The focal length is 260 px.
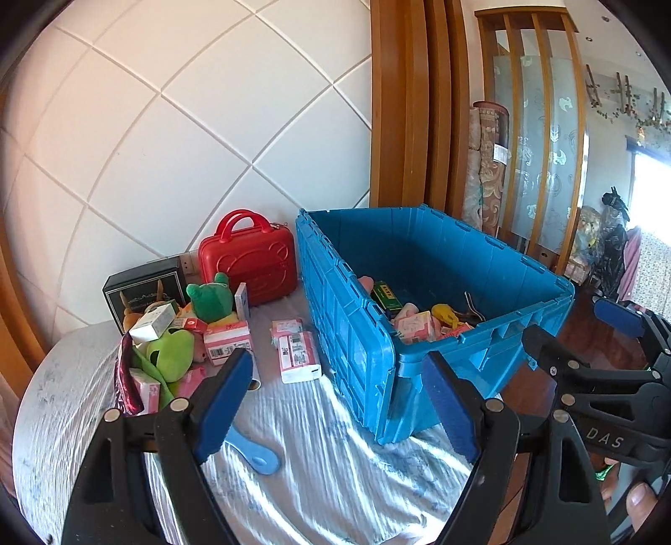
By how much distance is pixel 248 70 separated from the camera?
0.554 meters

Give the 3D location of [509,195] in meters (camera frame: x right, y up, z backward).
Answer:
(0.988, 0.497, -1.135)

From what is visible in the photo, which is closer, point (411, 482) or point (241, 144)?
point (411, 482)

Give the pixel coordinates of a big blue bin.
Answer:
[348,336]

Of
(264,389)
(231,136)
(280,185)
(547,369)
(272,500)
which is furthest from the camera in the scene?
(280,185)

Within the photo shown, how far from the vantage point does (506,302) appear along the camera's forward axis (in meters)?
0.456

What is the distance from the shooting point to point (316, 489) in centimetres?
32.1

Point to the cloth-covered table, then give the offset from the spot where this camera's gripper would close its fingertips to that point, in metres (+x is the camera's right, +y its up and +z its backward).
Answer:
[336,470], offset (0.004, -0.281, -0.224)

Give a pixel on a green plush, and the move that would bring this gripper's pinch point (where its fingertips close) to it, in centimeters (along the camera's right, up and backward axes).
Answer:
[212, 299], offset (-29.6, -0.4, -44.9)

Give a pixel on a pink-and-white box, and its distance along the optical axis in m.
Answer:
[298, 356], 0.532 m

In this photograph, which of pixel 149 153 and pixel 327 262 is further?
pixel 149 153

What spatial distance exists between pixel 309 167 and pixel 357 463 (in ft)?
2.763

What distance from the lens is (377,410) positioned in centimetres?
28.5

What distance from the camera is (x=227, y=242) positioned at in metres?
0.649

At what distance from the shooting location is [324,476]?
1.124 feet

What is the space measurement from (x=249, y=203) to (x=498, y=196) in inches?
45.95

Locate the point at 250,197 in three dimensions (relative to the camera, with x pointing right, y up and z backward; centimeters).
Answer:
(-26.9, 27.9, -76.7)

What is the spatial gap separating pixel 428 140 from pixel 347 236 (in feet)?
1.787

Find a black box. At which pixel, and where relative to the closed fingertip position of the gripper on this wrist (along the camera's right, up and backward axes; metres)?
[143, 285], offset (-0.542, 0.032, -0.457)

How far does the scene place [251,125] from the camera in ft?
2.154

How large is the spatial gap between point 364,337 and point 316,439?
0.283 metres

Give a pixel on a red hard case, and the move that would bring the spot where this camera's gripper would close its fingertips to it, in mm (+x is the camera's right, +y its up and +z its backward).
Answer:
[252,260], offset (-226, 102, -560)

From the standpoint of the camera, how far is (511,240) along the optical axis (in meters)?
1.274
